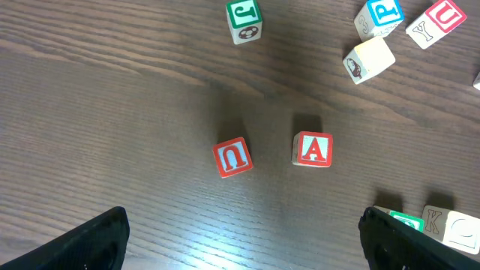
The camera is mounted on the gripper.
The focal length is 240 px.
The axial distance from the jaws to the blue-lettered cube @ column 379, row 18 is 7.4 in.
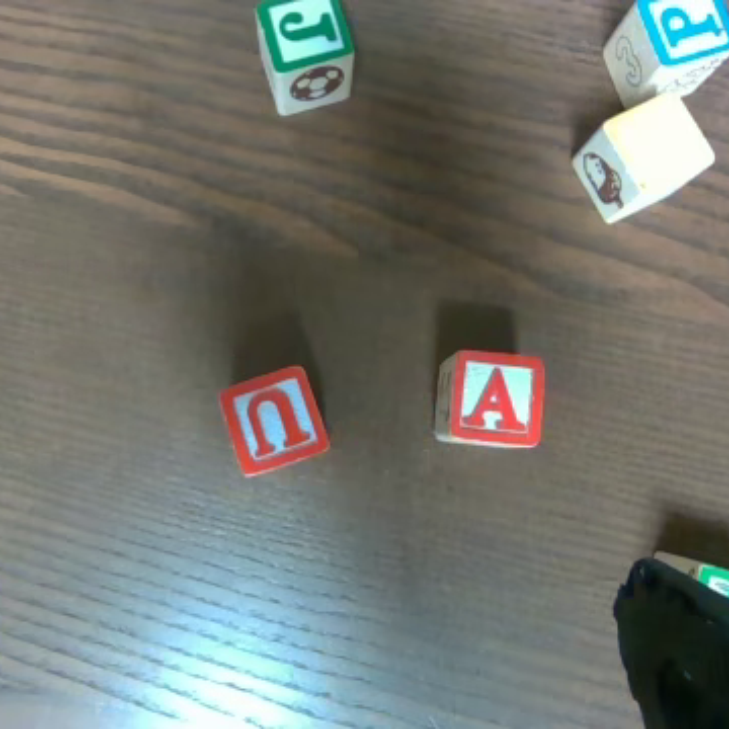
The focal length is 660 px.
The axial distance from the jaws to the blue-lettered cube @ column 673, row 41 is 7.5 in.
